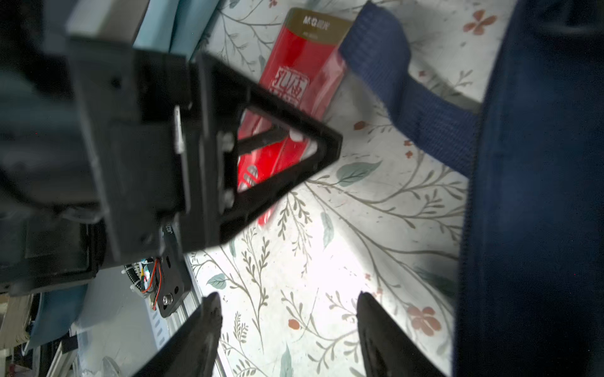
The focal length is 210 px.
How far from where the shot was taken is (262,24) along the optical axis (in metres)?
0.21

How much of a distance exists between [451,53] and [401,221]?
93 millimetres

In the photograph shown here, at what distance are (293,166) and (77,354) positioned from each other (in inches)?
29.10

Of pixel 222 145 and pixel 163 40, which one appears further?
pixel 163 40

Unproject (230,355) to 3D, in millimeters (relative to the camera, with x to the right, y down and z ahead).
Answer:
(-58, 155, 203)

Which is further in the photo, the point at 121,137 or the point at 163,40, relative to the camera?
the point at 163,40

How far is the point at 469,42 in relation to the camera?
0.11 meters

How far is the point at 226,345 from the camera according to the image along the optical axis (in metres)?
0.21

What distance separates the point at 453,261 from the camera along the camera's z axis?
112 millimetres

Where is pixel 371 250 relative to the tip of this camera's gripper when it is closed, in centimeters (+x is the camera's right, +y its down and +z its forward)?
(5.2, -1.0, 4.2)

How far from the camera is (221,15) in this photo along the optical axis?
9.71 inches

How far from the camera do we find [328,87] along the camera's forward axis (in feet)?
0.51

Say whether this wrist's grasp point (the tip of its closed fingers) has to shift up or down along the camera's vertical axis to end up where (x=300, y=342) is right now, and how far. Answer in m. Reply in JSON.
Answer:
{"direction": "down", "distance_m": 0.063}

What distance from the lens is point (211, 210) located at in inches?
3.01

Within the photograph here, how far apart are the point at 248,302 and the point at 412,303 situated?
137mm

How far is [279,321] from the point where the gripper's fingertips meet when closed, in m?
0.10

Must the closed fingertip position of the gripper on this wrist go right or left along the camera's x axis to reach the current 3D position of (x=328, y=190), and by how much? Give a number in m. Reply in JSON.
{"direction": "right", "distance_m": 0.029}

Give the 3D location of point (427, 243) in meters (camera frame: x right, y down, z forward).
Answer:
(0.077, 0.032, 0.120)

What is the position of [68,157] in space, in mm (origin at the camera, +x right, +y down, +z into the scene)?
(-76, -8, 73)

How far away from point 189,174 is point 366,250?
0.12m

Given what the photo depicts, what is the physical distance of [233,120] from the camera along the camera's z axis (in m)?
0.08

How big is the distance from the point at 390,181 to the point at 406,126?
32 millimetres

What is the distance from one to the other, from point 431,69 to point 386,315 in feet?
0.41

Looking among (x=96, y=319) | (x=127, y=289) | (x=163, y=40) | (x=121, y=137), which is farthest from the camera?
(x=96, y=319)

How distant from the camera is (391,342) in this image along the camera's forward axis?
0.07 meters

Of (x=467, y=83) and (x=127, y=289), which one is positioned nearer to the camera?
(x=467, y=83)

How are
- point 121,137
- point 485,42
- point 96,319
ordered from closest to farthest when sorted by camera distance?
1. point 121,137
2. point 485,42
3. point 96,319
